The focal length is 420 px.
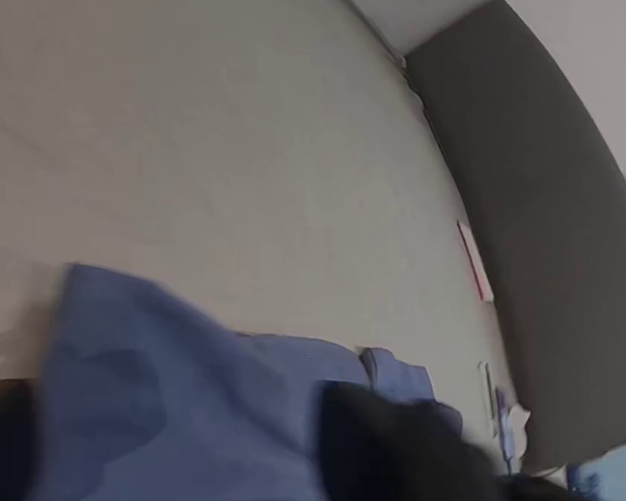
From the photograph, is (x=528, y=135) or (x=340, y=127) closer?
(x=340, y=127)

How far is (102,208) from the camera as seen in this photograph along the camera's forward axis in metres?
0.19

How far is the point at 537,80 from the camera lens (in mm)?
1252

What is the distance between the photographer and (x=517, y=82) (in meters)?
1.29

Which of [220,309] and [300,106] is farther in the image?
[300,106]

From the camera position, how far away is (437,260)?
745mm

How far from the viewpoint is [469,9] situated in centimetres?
145.9

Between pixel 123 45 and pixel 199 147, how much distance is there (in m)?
0.09

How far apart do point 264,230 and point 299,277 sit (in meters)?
0.05

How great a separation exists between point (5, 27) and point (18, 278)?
149mm

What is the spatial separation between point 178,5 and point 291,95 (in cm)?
16.7

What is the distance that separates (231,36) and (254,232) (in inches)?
9.28

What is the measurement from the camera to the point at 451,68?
4.781 ft

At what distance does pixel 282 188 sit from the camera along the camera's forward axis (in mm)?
356

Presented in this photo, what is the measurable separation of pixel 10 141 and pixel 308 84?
43.1 centimetres

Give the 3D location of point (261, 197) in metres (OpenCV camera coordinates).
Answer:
(-0.039, -0.041, 0.323)

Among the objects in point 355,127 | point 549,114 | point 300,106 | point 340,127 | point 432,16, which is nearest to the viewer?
point 300,106

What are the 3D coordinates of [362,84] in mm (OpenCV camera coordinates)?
(110, -319, 801)

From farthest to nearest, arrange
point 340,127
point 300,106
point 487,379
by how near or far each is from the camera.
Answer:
point 487,379 > point 340,127 > point 300,106

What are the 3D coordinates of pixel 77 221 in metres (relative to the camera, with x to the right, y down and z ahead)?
(-0.109, -0.012, 0.177)

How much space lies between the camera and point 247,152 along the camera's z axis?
33.0 centimetres

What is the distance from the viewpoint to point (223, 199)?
0.28 m

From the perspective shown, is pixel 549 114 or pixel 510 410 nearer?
pixel 510 410
